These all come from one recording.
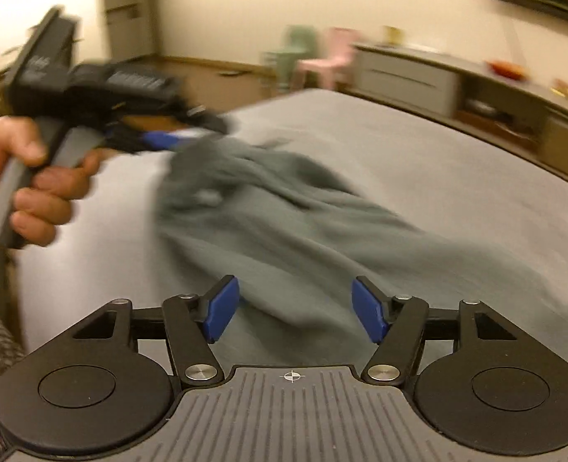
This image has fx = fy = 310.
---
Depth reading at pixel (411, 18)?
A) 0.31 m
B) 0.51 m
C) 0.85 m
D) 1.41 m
D) 1.41 m
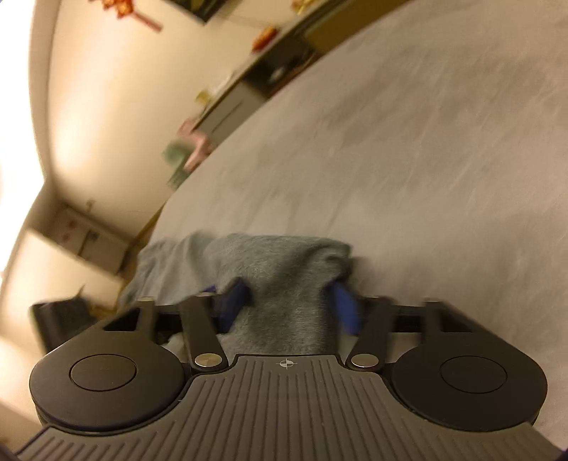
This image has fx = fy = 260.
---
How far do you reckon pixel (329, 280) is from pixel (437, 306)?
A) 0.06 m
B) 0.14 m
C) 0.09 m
A) 0.06 m
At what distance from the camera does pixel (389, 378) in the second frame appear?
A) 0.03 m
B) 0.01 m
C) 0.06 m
C) 0.06 m
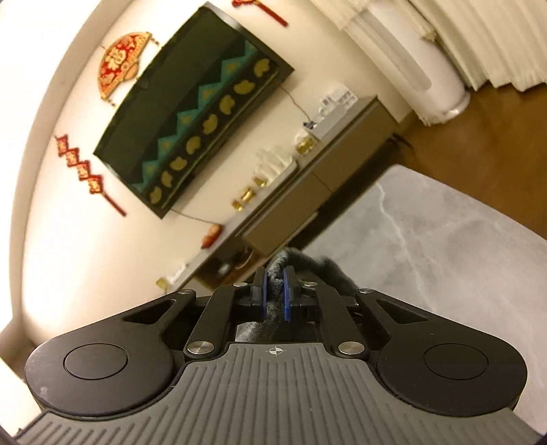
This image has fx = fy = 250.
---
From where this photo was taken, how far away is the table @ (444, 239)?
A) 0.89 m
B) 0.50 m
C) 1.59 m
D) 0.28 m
D) 0.28 m
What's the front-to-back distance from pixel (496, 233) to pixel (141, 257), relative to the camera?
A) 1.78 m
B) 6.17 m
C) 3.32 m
A) 1.78 m
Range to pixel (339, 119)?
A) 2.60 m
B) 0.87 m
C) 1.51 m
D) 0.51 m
C) 1.51 m
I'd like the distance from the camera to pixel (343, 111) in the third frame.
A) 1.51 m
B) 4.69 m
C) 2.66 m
A) 1.51 m
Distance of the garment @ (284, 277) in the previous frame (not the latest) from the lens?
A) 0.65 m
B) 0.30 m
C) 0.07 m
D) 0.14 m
D) 0.14 m
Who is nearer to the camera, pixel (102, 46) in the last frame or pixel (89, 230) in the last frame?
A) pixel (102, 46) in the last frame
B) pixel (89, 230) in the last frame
A) pixel (102, 46) in the last frame
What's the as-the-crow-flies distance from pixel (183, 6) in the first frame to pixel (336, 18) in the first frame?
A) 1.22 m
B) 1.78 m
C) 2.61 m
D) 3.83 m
C) 2.61 m
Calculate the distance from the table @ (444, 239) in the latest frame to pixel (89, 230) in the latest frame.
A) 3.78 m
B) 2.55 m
B) 2.55 m
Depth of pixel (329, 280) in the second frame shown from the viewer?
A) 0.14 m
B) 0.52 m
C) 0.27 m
A) 0.14 m
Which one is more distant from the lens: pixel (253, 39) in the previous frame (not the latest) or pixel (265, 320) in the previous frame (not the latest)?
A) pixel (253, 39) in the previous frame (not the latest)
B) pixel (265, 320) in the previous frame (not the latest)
A) pixel (253, 39) in the previous frame (not the latest)
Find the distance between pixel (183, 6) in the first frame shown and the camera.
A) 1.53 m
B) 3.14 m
B) 3.14 m
